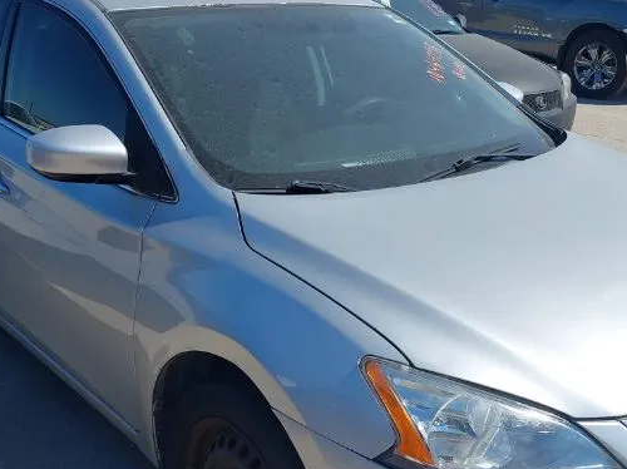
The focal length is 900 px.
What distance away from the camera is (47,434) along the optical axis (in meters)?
3.50

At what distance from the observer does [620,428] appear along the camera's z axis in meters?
1.91

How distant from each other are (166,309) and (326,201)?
1.78 feet

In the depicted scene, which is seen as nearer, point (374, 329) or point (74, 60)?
point (374, 329)

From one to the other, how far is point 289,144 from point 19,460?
158 cm

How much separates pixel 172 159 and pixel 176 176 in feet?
0.20

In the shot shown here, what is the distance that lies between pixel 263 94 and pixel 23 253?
1.06 metres

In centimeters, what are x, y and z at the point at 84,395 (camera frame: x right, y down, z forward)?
(-79, 56, 311)

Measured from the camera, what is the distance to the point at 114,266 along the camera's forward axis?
108 inches

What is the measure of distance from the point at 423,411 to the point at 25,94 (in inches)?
84.7

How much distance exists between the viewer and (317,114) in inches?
118

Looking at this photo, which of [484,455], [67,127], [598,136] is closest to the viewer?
[484,455]

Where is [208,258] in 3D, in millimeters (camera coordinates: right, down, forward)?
(-280, 66, 2407)

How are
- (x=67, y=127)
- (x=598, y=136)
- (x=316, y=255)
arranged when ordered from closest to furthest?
(x=316, y=255)
(x=67, y=127)
(x=598, y=136)

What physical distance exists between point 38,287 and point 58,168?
0.73 m

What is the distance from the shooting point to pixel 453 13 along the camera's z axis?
12.4 meters

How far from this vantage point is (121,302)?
2.70 metres

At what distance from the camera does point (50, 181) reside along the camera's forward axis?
3.05m

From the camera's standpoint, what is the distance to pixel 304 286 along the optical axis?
2.19m

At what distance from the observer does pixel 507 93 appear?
3762 mm

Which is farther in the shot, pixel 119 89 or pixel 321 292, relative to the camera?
pixel 119 89

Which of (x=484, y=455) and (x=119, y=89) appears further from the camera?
(x=119, y=89)

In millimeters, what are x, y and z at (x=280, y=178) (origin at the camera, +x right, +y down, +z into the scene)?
(-98, -165, 2664)
